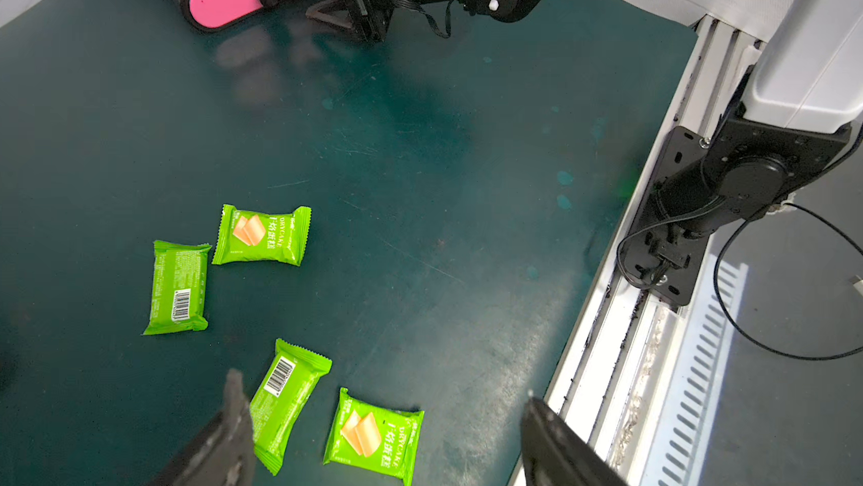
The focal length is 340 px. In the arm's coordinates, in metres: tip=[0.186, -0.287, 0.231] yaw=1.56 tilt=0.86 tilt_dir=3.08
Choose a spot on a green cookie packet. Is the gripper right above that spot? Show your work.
Green cookie packet: pixel (181, 261)
Where the gripper would land: (373, 386)
Error right in the image ≈ -0.176 m
Error up in the image ≈ 0.099 m
Image right, in the arm's axes = (cos(yaw), sin(yaw)) = (cos(1.56), sin(1.56)) = (0.011, 1.000)
Image up, in the arm's axes = (-sin(yaw), cos(yaw)) = (-1.000, 0.011)
Move = error right · image right + error up · image up = -0.176 · (0.011, 1.000) + 0.099 · (-1.000, 0.011) = (-0.101, -0.175) m
Target = tip + move = (0.186, -0.287) + (-0.101, -0.175) = (0.085, -0.462) m
Length of the move = √((-0.101)² + (-0.175)²) = 0.202 m
Lined up (within 0.02 m)? 0.202 ≥ 0.02, so no
